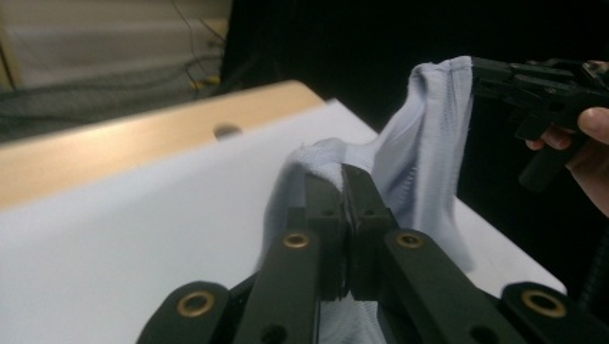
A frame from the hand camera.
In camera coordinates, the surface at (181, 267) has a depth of 12 inches.
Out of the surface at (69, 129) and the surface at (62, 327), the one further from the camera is the surface at (69, 129).
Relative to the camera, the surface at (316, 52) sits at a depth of 46 inches.
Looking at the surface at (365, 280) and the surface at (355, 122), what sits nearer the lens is the surface at (365, 280).
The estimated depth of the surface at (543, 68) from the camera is 10 inches.
